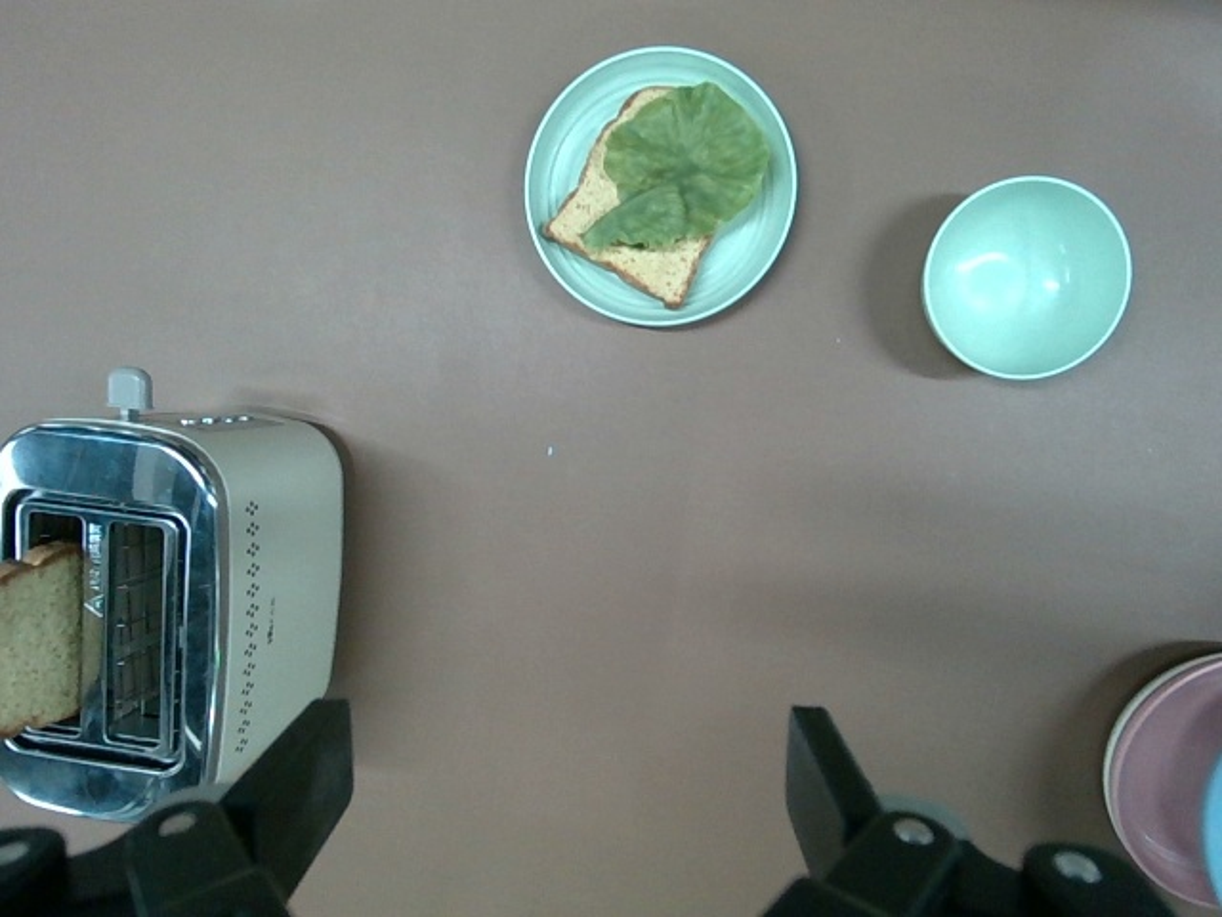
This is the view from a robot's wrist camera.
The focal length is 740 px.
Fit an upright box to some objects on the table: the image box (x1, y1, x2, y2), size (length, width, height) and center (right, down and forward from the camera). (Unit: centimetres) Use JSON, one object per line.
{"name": "mint green bowl", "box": [922, 176, 1132, 380], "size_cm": [13.3, 13.2, 4.1], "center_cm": [29.3, -12.7, 52.8]}
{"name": "mint green plate", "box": [525, 48, 796, 327], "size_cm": [19.8, 19.8, 1.8], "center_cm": [3.7, -20.2, 55.6]}

